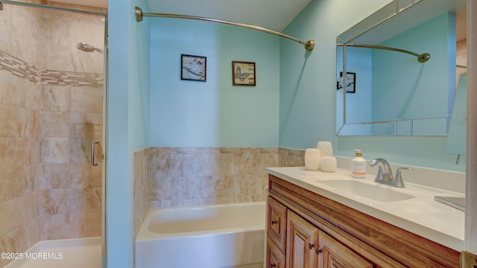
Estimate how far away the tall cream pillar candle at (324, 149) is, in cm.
152.0
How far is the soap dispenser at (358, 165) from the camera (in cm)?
121.0
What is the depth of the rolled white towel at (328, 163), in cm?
142.4
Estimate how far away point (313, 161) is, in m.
1.497
